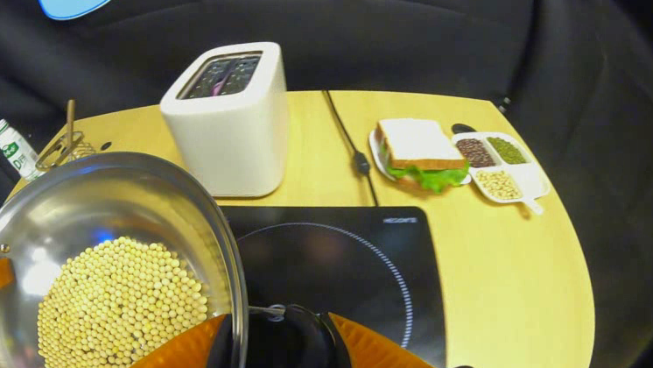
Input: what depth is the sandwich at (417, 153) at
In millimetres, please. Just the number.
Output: 356
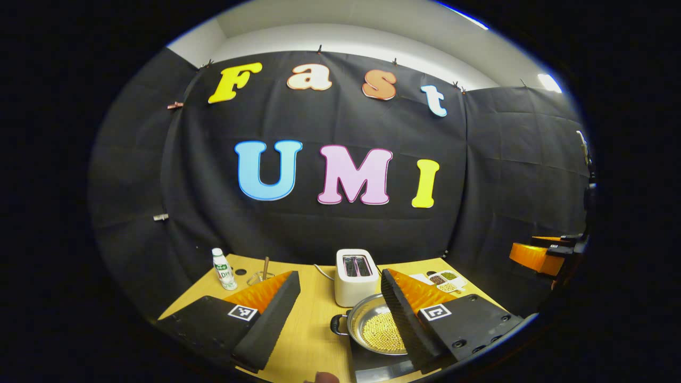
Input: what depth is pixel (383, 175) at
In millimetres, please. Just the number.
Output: 795
